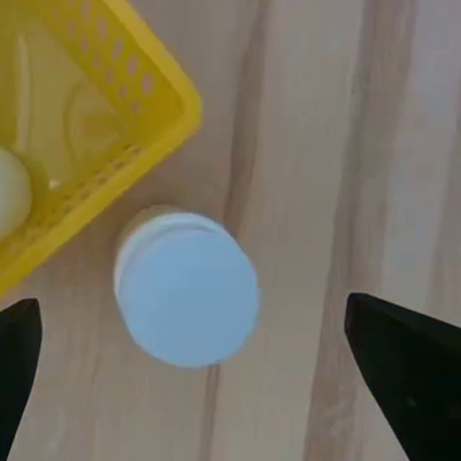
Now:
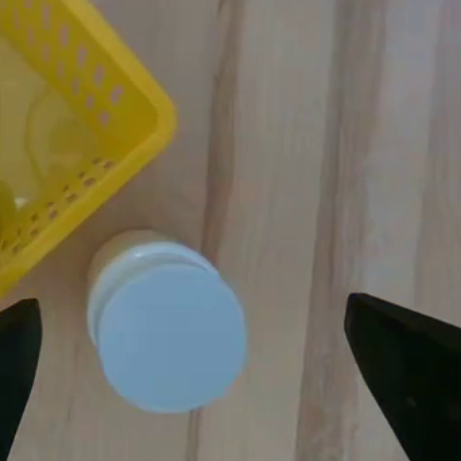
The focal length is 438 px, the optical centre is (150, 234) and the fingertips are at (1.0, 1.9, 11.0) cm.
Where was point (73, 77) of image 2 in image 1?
[108, 66]
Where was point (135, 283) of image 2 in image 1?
[158, 249]
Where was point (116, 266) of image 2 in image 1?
[142, 236]
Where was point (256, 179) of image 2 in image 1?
[279, 160]
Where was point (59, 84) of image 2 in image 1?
[94, 73]
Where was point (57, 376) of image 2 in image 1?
[85, 334]
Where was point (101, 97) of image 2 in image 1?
[134, 85]
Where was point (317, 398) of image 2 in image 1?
[332, 373]
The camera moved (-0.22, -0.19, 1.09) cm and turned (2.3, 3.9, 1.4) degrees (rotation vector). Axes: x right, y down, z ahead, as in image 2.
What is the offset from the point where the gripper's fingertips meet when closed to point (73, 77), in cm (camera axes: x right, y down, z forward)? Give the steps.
Match in image 1: (108, 66)
Lens distortion: small
With the camera's turn undone = (108, 66) rotated by (-2.3, -3.9, -1.4) degrees = (75, 86)
Shift in y = 86 - 77 = 9 px, too small to triangulate
Depth ~ 14.0 cm
Right of the camera = (x - centre x) * depth / focal length = (73 - 150) * 14.0 / 438 = -2.5 cm
Down from the camera = (y - centre y) * depth / focal length = (77 - 234) * 14.0 / 438 = -5.0 cm
From the fingertips = (right, down, depth) - fingertips = (-2.5, -5.0, 14.0) - (1.0, 1.9, 11.0) = (-3.5, -6.9, 3.0) cm
If I closed now, would that point be between the fingertips? no
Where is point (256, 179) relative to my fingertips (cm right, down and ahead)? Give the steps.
Match in image 1: (279, 160)
Lens distortion: small
With the camera's turn undone = (279, 160) rotated by (-2.3, -3.9, -1.4) degrees = (245, 176)
Shift in x = 245 - 256 = -11 px
Pixels from centre = 245 - 150 = 95 px
Depth = (focal length * move right - pixels from centre * move ahead) / shift = (438 * (-0.22) - 95 * 1.09) / (-11) = (-96.36 - 103.55) / (-11) = -199.91 / (-11) = 18.2 cm
Right of the camera = (x - centre x) * depth / focal length = (256 - 150) * 18.2 / 438 = 4.4 cm
Down from the camera = (y - centre y) * depth / focal length = (179 - 234) * 18.2 / 438 = -2.3 cm
From the fingertips = (right, down, depth) - fingertips = (4.4, -2.3, 18.2) - (1.0, 1.9, 11.0) = (3.4, -4.2, 7.2) cm
If I closed now, would that point be between the fingertips? no
